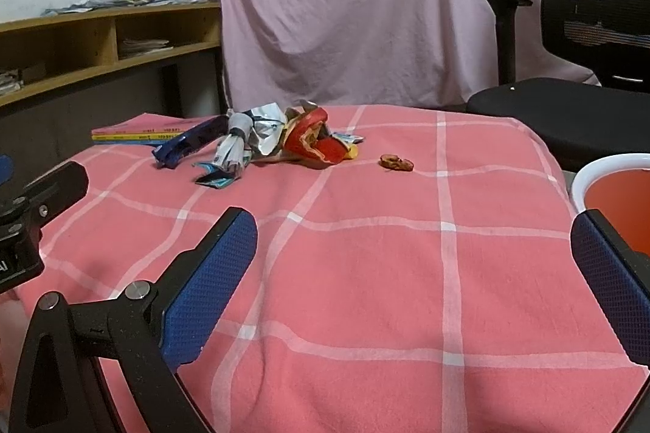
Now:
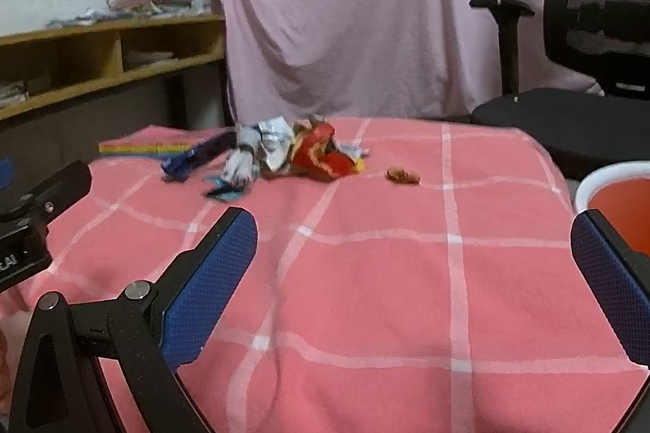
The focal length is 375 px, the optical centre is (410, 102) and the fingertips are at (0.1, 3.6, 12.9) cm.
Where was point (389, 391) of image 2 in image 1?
[387, 389]
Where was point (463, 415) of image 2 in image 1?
[457, 412]
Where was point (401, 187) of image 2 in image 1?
[395, 174]
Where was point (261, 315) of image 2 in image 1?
[248, 304]
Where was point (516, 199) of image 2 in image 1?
[511, 188]
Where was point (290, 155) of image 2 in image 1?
[282, 140]
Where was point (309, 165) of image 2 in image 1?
[301, 151]
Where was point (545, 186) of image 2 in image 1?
[541, 175]
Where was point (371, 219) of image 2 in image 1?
[364, 206]
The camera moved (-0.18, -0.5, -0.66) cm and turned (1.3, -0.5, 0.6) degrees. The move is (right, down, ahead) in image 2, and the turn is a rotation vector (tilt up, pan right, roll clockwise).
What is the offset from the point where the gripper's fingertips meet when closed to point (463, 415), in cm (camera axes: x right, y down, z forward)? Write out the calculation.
In image 1: (457, 412)
Lens distortion: too large to triangulate
Depth ~ 11.5 cm
Right of the camera ~ 2.2 cm
Down from the camera ~ 13.1 cm
From the fingertips = (right, down, depth) - fingertips = (2.2, 13.1, 11.5) - (0.1, 3.6, 12.9) = (2.1, 9.5, -1.4) cm
Between the fingers? no
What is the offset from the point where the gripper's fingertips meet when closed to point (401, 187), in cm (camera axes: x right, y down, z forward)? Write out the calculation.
In image 1: (395, 174)
Lens distortion: small
Without the rotation = (395, 174) rotated by (-1.3, 0.5, -0.6) degrees = (399, 183)
Parallax in y = 183 - 187 = -4 px, too small to triangulate
Depth ~ 32.4 cm
Right of the camera ~ -0.7 cm
Down from the camera ~ 7.5 cm
From the fingertips = (right, down, depth) - fingertips = (-0.7, 7.5, 32.4) - (0.1, 3.6, 12.9) = (-0.8, 3.9, 19.5) cm
Between the fingers? no
